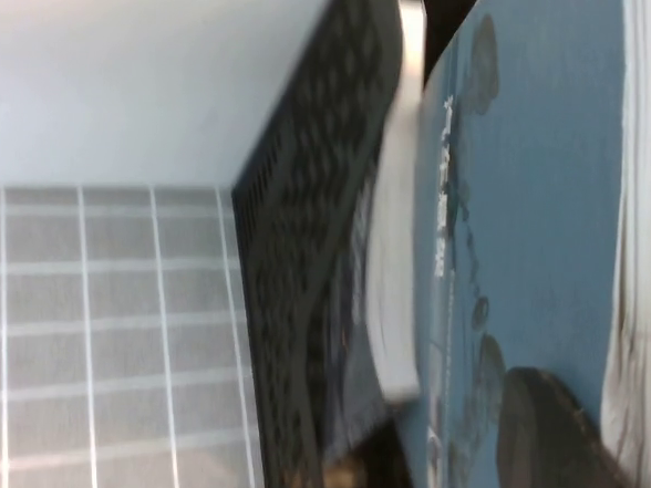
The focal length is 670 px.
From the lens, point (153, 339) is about 19 in away.
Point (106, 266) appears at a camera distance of 19 in.
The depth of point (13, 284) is 18 in.
